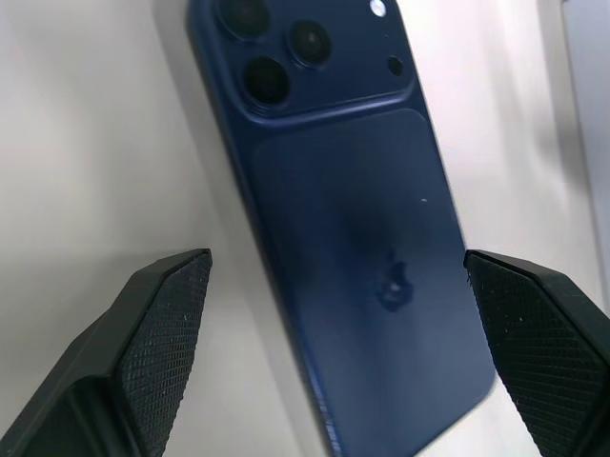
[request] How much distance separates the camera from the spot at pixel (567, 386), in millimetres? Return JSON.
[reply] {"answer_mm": 64}
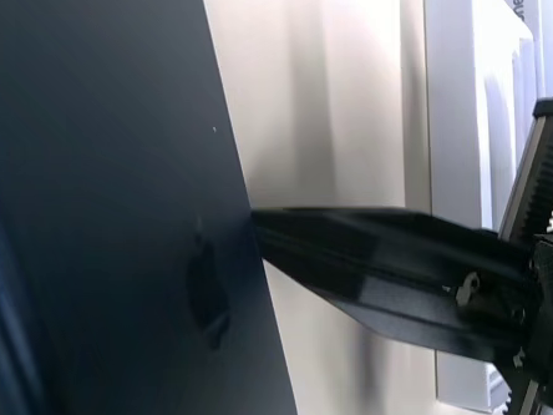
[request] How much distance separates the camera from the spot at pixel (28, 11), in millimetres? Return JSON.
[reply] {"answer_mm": 70}
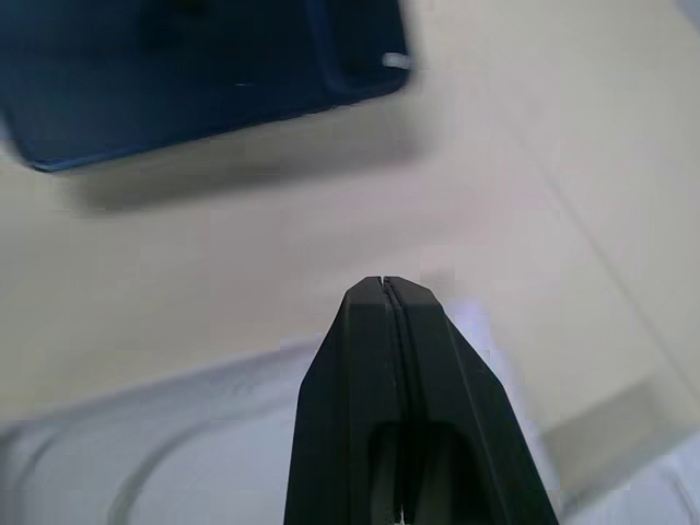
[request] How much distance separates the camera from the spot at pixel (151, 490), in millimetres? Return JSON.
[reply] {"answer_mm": 130}
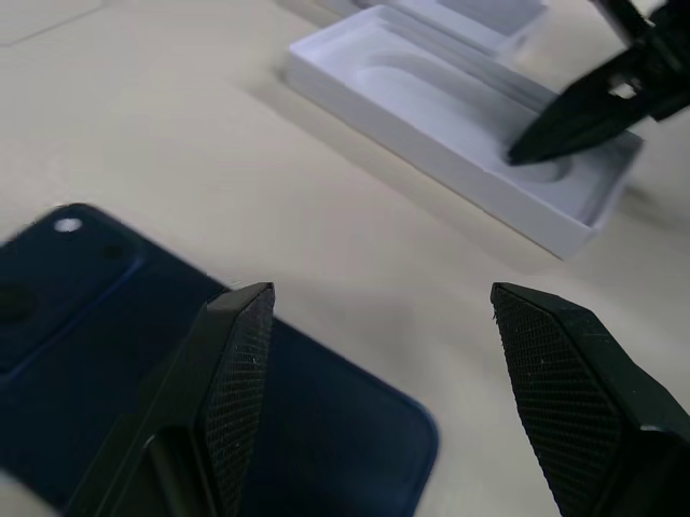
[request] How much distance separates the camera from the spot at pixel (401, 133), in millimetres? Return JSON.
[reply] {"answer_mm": 203}
